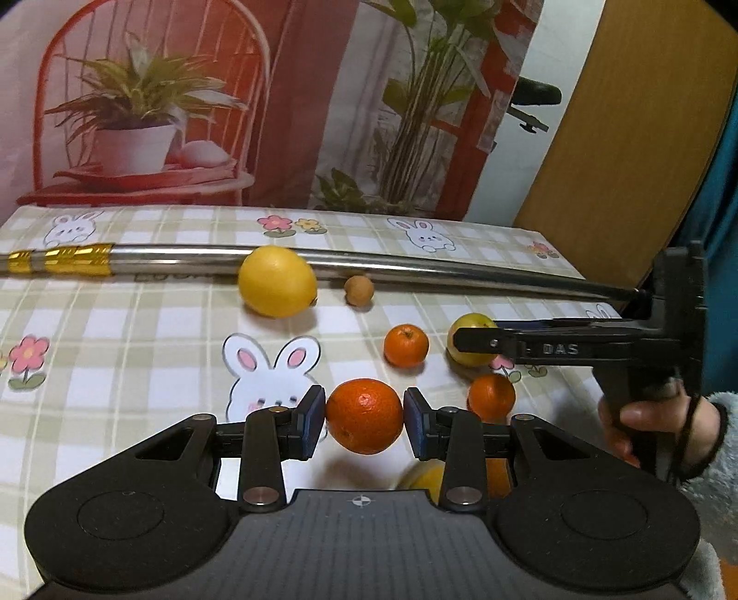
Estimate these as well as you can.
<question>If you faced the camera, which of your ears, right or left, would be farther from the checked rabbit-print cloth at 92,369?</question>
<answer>Left</answer>
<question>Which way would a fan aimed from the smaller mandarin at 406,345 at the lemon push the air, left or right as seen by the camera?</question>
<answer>Left</answer>
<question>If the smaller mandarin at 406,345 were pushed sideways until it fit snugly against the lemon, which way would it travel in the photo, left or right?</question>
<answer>Left</answer>
